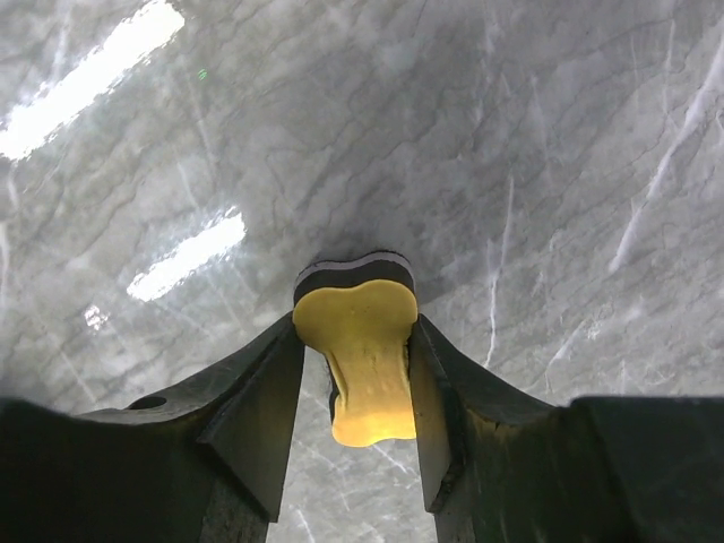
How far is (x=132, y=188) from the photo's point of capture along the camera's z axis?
126 millimetres

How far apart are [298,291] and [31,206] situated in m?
0.08

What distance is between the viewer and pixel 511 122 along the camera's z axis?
0.13 meters

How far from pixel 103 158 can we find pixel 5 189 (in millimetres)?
30

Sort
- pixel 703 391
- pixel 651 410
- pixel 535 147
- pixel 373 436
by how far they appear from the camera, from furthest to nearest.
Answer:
1. pixel 703 391
2. pixel 373 436
3. pixel 535 147
4. pixel 651 410

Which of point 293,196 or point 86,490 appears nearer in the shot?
point 86,490

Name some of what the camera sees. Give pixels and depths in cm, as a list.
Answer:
- small yellow eraser (360, 339): 13.6 cm

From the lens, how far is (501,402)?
0.252ft

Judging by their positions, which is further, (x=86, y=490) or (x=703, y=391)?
(x=703, y=391)

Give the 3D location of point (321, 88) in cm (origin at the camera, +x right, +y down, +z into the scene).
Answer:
(-1.3, -4.8, 11.7)

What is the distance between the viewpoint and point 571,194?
141mm

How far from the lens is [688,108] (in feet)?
0.42

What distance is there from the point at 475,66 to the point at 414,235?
2.07 inches

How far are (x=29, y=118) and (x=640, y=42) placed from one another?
0.532 feet

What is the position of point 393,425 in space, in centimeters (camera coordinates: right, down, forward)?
(0.8, 5.5, 15.6)

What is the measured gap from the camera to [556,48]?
11.7 centimetres

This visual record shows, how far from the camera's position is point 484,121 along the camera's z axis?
0.13 m

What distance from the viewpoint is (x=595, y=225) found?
0.15 metres
